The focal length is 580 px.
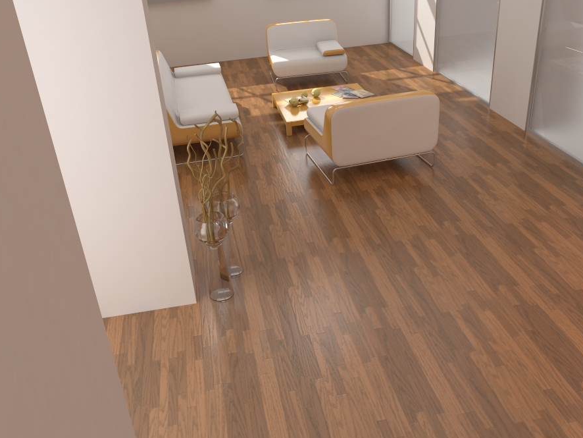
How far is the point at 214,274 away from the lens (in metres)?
3.41

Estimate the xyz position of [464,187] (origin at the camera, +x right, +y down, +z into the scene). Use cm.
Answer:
(135, -25, 458)

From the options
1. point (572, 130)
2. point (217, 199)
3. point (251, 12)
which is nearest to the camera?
point (217, 199)

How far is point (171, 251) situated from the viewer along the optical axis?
3295 mm

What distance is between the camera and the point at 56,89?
2.77 m

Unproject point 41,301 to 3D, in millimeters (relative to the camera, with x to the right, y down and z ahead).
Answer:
(-278, 91, 645)

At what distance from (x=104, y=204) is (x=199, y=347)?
0.91 meters

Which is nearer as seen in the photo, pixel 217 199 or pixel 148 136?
pixel 148 136

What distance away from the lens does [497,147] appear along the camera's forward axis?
17.1 ft

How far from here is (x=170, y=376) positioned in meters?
2.96

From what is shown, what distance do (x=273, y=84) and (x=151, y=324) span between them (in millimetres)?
4751

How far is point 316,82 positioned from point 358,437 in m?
5.53

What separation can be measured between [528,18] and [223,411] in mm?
4370

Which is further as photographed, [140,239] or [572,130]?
[572,130]

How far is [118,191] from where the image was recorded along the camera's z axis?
10.1 feet

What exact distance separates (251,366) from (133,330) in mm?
770

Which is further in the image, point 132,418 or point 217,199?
point 217,199

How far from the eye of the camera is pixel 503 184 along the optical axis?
4.58 m

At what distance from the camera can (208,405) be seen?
277 centimetres

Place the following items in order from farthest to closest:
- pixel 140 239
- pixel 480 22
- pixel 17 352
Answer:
1. pixel 480 22
2. pixel 140 239
3. pixel 17 352

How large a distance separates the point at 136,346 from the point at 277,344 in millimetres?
775

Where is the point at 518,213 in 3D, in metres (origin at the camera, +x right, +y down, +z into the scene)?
(1.62, -0.04, 4.17)

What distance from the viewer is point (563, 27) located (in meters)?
4.75
